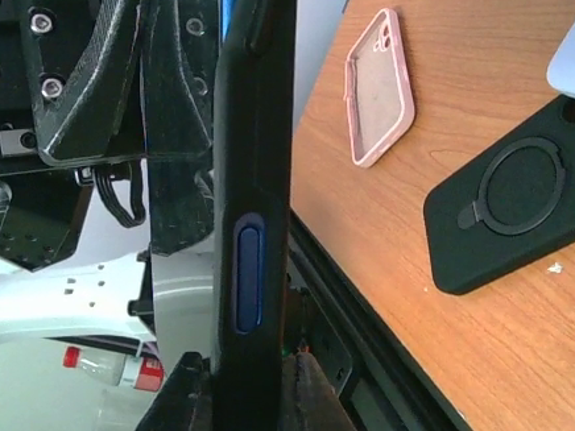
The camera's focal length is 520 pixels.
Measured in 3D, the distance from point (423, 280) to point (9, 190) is 263 mm.
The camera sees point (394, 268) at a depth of 386 mm.
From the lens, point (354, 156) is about 466 mm away.
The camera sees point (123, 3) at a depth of 112 mm.
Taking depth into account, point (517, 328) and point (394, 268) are 117 mm apart.
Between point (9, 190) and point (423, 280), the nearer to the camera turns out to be point (9, 190).
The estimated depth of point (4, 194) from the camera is 285 mm.
